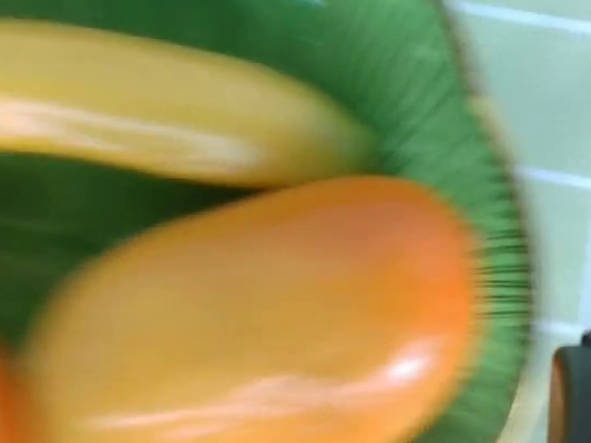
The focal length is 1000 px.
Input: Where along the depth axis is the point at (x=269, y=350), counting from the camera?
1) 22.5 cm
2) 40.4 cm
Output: 1) 22.5 cm
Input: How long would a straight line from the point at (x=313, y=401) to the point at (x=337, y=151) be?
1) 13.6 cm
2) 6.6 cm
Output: 2) 6.6 cm
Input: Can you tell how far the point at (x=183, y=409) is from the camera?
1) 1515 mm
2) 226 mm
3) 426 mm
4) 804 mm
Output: 2) 226 mm
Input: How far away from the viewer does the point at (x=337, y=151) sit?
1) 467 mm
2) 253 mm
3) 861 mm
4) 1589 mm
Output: 2) 253 mm
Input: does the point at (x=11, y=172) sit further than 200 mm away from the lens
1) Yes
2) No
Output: 1) Yes
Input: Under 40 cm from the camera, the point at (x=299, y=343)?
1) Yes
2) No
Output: 1) Yes
